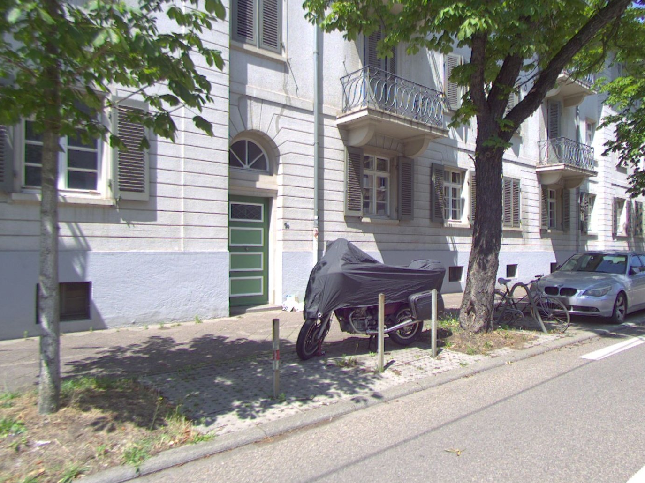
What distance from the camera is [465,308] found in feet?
24.8

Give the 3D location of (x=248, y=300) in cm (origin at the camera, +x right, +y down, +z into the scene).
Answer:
(-160, 124, 1019)

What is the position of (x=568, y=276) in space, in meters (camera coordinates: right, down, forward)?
(5.25, 0.71, 9.69)

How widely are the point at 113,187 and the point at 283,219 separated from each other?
3.56 meters

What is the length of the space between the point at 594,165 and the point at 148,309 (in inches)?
789

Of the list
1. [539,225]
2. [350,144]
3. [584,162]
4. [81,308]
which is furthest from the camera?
[584,162]

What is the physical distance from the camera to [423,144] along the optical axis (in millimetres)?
12186

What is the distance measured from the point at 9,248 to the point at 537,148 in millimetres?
16726

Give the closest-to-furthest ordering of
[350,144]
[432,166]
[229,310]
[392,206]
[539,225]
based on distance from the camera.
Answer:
[229,310]
[350,144]
[392,206]
[432,166]
[539,225]

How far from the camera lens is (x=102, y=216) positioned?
7.84 meters

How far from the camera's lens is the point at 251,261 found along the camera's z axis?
33.7ft

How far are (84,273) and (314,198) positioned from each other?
4977 mm

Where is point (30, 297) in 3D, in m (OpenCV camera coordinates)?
(-4.36, 0.81, 7.20)

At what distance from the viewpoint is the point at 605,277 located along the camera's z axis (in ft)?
30.4

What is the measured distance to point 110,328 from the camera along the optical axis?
780 centimetres

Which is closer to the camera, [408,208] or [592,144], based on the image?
[408,208]

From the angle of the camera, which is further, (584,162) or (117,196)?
(584,162)

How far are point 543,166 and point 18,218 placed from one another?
16377 mm

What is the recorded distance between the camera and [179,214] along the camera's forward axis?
8648mm

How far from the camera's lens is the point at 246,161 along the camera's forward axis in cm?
1020

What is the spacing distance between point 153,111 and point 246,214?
25.2ft

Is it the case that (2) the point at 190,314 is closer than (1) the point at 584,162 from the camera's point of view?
Yes

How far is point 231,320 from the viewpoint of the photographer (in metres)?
8.67
